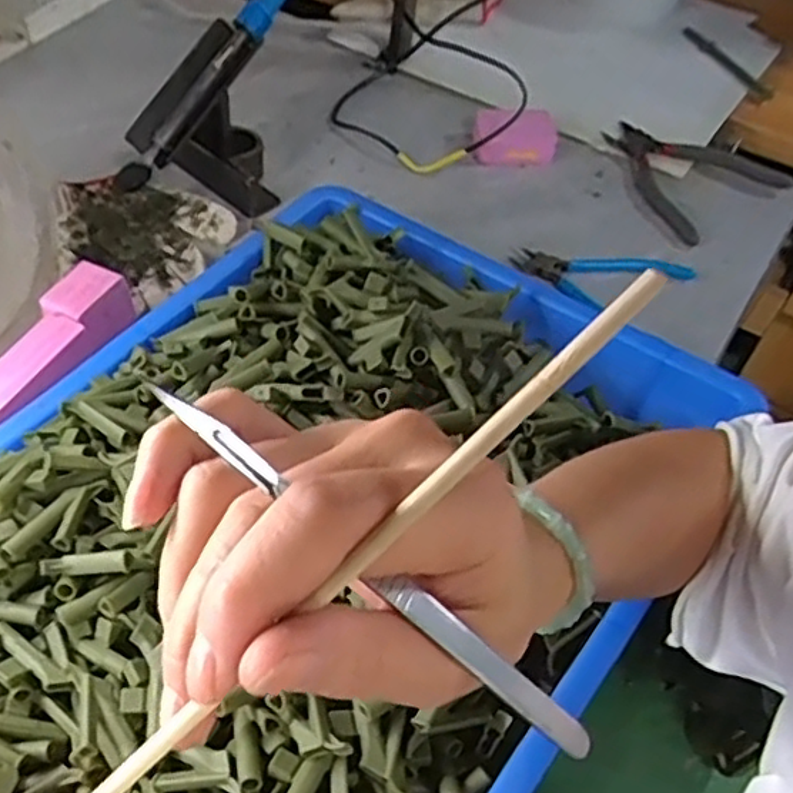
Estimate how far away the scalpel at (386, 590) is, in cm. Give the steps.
Endpoints: (162, 390), (589, 753)
Actual size ≈ 13.1 cm
Size in pixels = √((589 − 162)² + (753 − 390)²) = 560 px
Focal length ≈ 820 px
Depth = focal length × actual size ÷ size in pixels = 820 × 13.1 ÷ 560 = 19.2 cm
